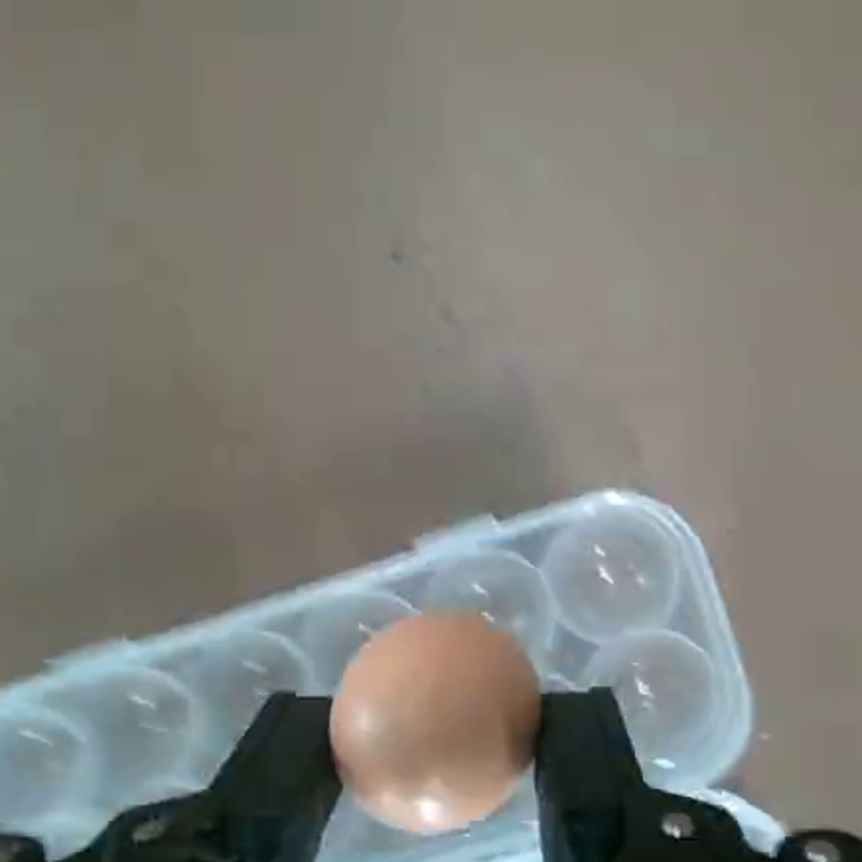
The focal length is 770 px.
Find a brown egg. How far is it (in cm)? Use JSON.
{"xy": [434, 709], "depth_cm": 12.3}
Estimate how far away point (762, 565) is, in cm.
30.1
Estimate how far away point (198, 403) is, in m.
0.311
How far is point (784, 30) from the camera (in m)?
0.295
